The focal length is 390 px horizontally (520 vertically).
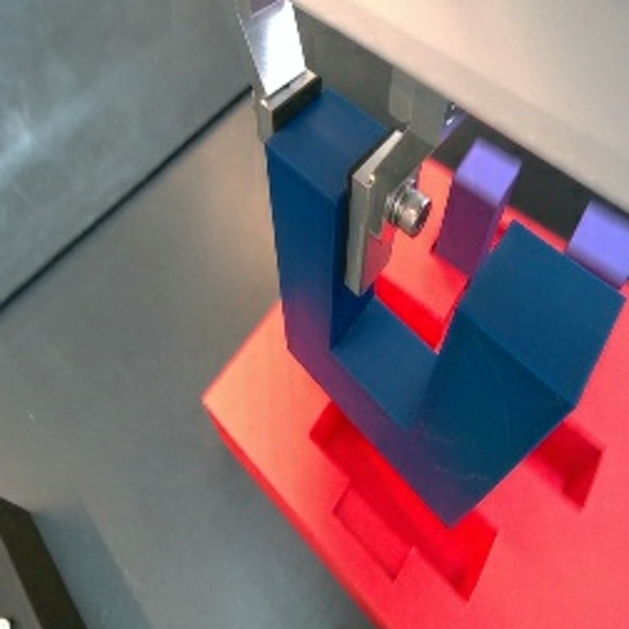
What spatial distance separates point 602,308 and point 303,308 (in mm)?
105

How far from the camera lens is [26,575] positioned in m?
0.217

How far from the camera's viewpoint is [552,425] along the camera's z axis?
0.311 ft

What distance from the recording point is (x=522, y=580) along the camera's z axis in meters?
0.194

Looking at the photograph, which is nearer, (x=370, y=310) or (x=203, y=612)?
(x=370, y=310)

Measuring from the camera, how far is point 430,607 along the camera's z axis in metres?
0.191

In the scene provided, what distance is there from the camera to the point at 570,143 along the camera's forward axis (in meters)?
0.063

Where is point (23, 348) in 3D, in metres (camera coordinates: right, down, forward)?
(-0.251, 0.022, 0.328)

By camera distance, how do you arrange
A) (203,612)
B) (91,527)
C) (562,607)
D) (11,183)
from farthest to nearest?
(11,183) > (91,527) > (203,612) > (562,607)

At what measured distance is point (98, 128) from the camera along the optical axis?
0.383m

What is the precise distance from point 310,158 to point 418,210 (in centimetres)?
3.6

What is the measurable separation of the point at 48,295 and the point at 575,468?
1.406 feet

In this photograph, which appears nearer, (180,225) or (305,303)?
(305,303)

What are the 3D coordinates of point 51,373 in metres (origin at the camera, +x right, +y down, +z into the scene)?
(-0.218, 0.036, 0.316)

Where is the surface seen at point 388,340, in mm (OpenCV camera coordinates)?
(33, 9, 177)

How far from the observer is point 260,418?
23.6 cm

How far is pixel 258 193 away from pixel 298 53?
0.267 m

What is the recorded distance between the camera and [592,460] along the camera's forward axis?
0.228 meters

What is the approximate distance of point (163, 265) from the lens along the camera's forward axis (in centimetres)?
35.9

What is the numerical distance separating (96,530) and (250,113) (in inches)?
13.74

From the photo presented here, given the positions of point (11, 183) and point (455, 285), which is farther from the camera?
point (11, 183)

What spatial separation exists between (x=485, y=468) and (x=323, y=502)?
4.23 inches

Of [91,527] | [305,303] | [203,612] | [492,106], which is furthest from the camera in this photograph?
[91,527]
